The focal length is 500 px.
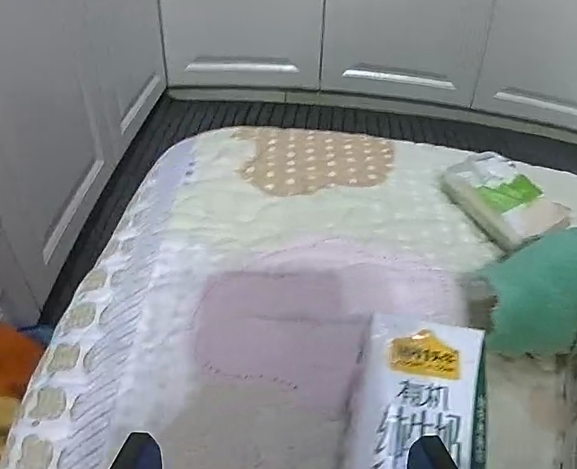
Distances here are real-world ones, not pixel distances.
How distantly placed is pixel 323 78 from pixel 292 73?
0.289 feet

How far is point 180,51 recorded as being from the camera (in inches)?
55.29

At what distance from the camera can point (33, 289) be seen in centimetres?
77.0

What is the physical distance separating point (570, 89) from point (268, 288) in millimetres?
1484

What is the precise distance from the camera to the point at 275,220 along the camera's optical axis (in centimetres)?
29.2

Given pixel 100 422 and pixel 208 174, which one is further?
pixel 208 174

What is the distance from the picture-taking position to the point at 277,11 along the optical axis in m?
1.307

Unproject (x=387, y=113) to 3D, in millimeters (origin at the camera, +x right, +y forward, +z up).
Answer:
(296, 1478, 371)

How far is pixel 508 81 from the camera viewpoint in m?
1.366

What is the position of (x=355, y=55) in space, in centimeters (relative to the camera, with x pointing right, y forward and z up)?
(19.0, 138.1, 52.0)

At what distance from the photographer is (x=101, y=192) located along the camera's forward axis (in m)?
1.072

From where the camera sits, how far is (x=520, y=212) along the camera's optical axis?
0.276 metres

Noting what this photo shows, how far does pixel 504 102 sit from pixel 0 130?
1.335 m

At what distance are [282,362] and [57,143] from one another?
0.780 metres

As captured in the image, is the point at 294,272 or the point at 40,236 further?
the point at 40,236

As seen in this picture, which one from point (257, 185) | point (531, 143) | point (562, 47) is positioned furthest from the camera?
point (531, 143)

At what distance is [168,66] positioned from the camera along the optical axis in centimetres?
143.6
